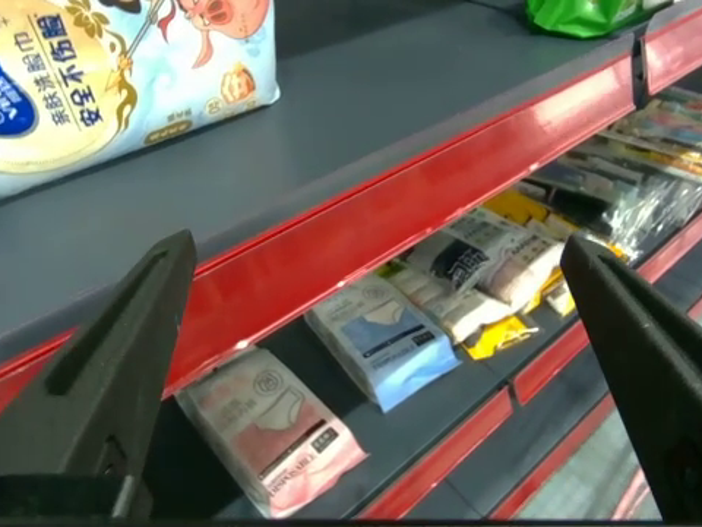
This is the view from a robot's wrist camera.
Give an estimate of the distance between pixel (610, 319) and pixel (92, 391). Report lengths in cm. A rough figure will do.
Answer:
I get 11 cm.
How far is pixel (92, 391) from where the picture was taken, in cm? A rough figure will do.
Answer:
It's about 8 cm away.
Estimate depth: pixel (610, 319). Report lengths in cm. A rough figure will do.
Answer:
Somewhere near 11 cm.
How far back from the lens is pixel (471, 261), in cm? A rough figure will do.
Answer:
Looks like 65 cm.
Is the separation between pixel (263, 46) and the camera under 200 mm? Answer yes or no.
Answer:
no
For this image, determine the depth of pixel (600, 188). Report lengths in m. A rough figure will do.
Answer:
0.80 m.
